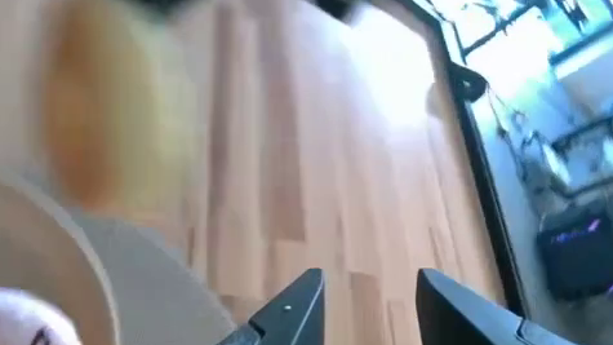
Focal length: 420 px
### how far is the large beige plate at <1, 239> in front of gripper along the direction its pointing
3.6 inches

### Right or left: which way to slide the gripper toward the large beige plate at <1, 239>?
left

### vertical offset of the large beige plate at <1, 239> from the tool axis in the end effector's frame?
1.1 inches down

